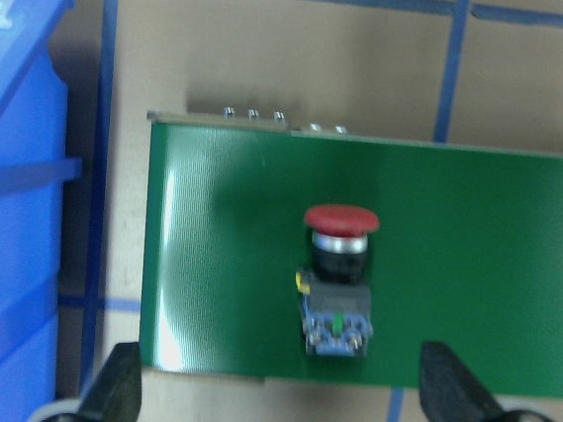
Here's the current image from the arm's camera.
- Fingertips: closer than 8 inches to the red-capped button? Yes or no?
- yes
